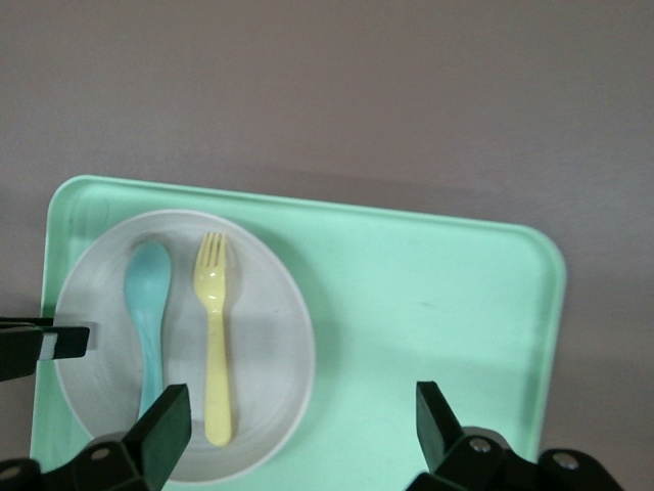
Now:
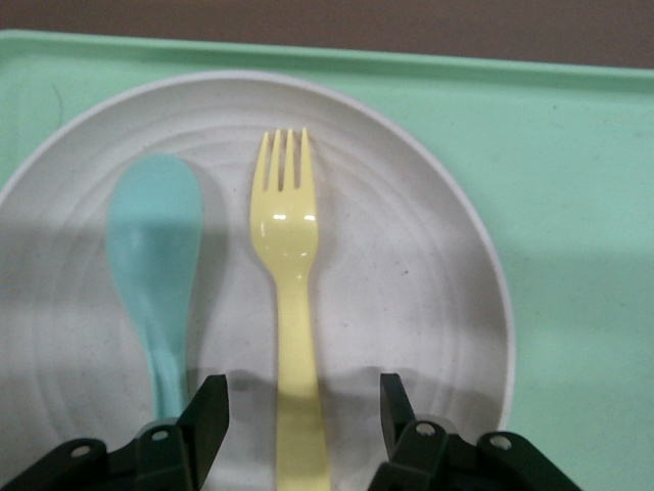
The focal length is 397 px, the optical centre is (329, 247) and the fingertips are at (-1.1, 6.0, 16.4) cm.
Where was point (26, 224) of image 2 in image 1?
[87, 273]
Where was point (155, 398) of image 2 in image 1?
[146, 366]
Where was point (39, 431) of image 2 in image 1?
[88, 378]
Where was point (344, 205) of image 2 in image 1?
[246, 271]
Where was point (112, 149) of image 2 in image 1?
[130, 238]
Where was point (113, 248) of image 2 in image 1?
[127, 288]
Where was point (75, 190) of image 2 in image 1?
[111, 257]
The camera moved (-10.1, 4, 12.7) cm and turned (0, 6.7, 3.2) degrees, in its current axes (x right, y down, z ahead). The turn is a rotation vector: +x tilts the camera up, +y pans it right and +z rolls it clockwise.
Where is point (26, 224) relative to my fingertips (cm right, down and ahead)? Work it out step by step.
Match in image 1: (87, 273)
Lens distortion: small
Without the rotation = (87, 273) rotated by (0, -6.7, -3.2) degrees = (20, 291)
Parallax in y = 291 − 224 = 67 px
Pixels from centre = 291 − 247 = 44 px
Depth = (focal length × move down − pixels from centre × move ahead) ÷ parallax = (397 × 4 − 44 × 12.7) ÷ 67 = (1588 − 558.8) ÷ 67 = 1029.2 ÷ 67 = 15.4 cm
Right of the camera = (x − centre x) × depth ÷ focal length = (26 − 329) × 15.4 ÷ 397 = -11.8 cm
Down from the camera = (y − centre y) × depth ÷ focal length = (224 − 247) × 15.4 ÷ 397 = -0.9 cm
Offset = (right, down, depth) − fingertips = (-11.8, -0.9, 15.4) − (-1.1, 6.0, 16.4) = (-10.7, -6.9, -1.0) cm
Is that point where the fingertips would close? no
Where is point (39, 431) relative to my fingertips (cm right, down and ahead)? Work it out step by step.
Match in image 1: (88, 378)
Lens distortion: small, but the point shifts too little to triangulate reliably
Depth by eye ≈ 15.3 cm
Right of the camera ≈ -11.3 cm
Down from the camera ≈ 7.2 cm
Offset = (right, down, depth) − fingertips = (-11.3, 7.2, 15.3) − (-1.1, 6.0, 16.4) = (-10.2, 1.2, -1.1) cm
Is that point where the fingertips would close? no
